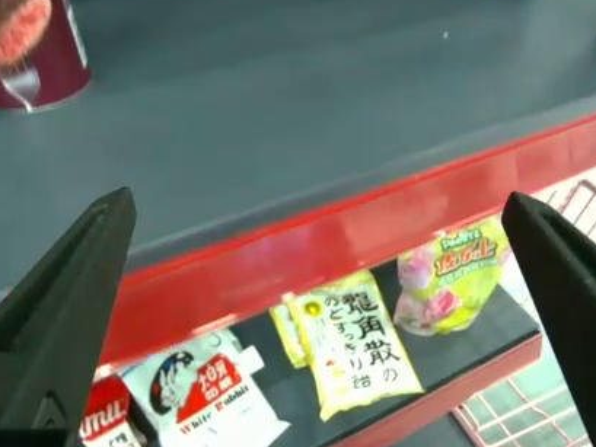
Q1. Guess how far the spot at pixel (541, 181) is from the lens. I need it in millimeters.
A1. 286 mm

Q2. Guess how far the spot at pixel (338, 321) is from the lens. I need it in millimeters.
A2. 633 mm

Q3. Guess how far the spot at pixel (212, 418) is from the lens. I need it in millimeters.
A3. 536 mm

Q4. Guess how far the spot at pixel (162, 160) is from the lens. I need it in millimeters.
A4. 250 mm

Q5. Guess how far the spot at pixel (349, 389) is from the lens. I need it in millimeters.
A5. 577 mm

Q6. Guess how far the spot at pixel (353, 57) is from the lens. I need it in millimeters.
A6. 328 mm

